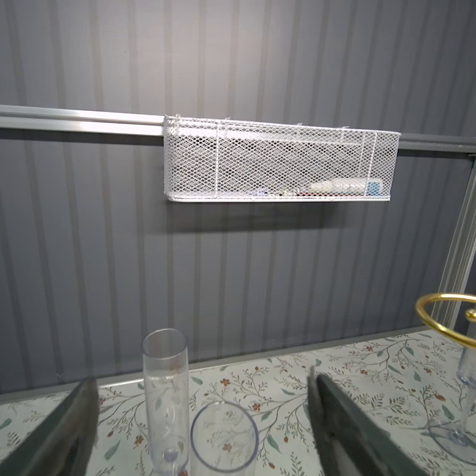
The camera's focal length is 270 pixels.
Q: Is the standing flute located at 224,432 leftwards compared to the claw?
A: No.
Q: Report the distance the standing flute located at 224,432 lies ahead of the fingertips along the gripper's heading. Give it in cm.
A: 5.0 centimeters.
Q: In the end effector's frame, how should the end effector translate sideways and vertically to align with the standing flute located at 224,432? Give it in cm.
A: Right 1.6 centimeters, down 11.3 centimeters.
